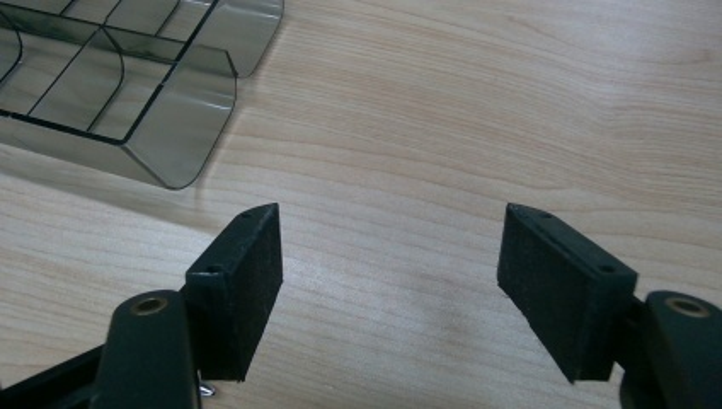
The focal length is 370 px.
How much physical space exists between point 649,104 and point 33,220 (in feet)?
0.899

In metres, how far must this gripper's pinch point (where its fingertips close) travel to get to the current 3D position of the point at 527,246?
0.041

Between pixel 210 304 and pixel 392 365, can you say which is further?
pixel 392 365

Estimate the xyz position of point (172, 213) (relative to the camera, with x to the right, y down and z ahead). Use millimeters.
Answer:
(-77, 4, 152)

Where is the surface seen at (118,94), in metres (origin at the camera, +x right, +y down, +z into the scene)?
(-0.116, -0.053, 0.176)

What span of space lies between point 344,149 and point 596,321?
118mm

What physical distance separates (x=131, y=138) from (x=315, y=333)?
0.088 metres

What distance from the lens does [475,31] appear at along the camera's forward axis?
190mm

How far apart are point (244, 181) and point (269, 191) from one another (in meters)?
0.013

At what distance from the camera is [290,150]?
0.163 metres

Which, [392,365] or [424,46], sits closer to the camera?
[392,365]

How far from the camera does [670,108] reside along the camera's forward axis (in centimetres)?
16.7

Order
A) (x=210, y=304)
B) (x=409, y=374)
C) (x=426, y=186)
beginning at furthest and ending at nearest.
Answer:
(x=426, y=186) → (x=409, y=374) → (x=210, y=304)

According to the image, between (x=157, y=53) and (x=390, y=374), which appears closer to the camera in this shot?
(x=390, y=374)

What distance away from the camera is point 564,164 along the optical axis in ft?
0.514

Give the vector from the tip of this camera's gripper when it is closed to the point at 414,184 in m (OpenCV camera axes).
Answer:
(0.014, -0.015, 0.042)

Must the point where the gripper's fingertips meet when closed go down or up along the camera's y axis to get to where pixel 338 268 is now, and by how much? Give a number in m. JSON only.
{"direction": "down", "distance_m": 0.018}

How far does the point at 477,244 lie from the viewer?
0.143 meters

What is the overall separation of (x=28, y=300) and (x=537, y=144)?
213 mm

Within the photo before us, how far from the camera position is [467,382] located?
0.124m

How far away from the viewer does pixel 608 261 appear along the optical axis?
0.067 meters

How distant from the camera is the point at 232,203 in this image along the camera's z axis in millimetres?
153

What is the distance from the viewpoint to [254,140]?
0.166 metres

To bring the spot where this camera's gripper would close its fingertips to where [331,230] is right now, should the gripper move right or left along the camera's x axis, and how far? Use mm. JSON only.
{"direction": "left", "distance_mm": 20}

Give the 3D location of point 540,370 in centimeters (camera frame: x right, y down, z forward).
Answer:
(6.1, 5.6, 12.4)

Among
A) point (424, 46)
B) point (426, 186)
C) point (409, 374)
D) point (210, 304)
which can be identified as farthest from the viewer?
point (424, 46)

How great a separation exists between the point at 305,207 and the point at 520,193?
0.088 metres
